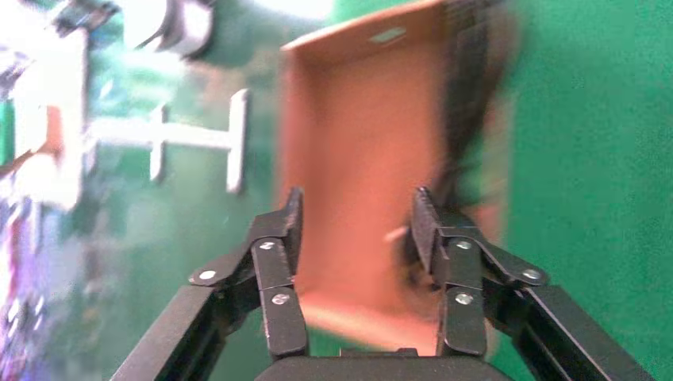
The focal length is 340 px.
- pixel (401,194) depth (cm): 30.5
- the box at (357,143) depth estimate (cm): 32.6
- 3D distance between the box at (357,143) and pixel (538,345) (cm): 25.1
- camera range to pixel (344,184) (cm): 33.7
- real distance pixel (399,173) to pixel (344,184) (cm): 5.9
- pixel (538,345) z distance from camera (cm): 9.2
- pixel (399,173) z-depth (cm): 30.4
